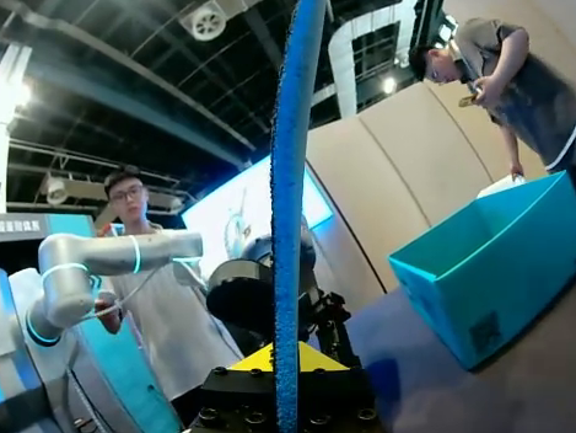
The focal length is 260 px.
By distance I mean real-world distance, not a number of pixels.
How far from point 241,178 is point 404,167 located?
1.362m

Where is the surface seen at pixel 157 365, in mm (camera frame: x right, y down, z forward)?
(-492, 539, 756)

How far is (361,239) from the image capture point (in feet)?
6.199

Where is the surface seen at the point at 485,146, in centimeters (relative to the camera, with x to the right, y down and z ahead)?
(180.4, -70.8, 181.7)

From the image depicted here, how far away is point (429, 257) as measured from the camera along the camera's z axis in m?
0.577

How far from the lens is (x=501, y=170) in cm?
176.7

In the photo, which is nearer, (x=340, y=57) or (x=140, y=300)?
(x=140, y=300)

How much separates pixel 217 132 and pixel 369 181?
466.7 cm

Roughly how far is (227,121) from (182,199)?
2413 millimetres

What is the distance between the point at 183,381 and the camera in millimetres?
738

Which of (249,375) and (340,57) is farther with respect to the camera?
(340,57)

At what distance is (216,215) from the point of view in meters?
1.944

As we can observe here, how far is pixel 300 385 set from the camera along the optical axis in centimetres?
6.9

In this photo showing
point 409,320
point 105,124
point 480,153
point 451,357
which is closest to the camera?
point 451,357

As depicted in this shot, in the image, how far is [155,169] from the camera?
5.532 metres

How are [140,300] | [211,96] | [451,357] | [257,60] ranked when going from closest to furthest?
[451,357] → [140,300] → [257,60] → [211,96]

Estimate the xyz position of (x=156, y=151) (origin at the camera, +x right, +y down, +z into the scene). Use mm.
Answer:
(-2968, -1545, 5250)

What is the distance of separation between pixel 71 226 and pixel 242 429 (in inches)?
123.19

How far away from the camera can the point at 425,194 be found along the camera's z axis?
6.565ft

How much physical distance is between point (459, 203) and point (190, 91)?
4757 mm

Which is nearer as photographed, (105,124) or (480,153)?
(480,153)

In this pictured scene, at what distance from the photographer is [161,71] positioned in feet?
11.788

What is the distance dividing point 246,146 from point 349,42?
11.649 feet
